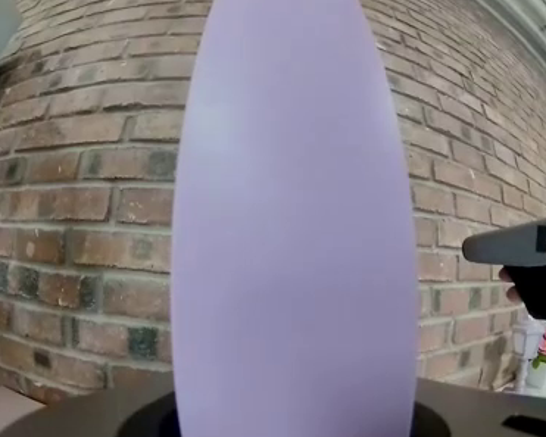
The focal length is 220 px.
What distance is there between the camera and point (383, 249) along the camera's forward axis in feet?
0.211

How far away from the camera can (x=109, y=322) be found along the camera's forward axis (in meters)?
0.232

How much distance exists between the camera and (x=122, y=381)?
0.216m

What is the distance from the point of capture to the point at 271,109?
0.246 feet

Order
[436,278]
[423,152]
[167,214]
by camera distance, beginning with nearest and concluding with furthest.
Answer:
[167,214]
[436,278]
[423,152]

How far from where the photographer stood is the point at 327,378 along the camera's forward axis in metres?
0.054

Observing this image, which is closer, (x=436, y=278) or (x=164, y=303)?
(x=164, y=303)

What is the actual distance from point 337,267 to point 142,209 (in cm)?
28.0

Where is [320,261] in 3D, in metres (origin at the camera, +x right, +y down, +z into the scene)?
(0.014, 0.012, 0.063)

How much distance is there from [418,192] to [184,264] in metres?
0.382

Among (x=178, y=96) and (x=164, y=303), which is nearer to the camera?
(x=164, y=303)

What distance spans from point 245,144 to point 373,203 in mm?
45

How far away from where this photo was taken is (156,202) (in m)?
0.273

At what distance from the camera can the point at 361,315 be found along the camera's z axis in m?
0.059

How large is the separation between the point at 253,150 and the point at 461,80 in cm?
70.1

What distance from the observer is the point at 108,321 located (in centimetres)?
23.2

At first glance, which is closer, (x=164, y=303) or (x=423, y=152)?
(x=164, y=303)

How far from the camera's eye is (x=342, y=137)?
0.073 meters

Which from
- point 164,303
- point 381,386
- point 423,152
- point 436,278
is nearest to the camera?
point 381,386

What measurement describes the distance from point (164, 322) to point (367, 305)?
0.265m

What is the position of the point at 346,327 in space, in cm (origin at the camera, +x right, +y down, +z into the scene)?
(2.2, 3.2, 5.8)

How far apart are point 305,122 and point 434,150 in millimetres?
413

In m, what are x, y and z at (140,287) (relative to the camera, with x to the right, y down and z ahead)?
(-0.167, 0.082, 0.248)
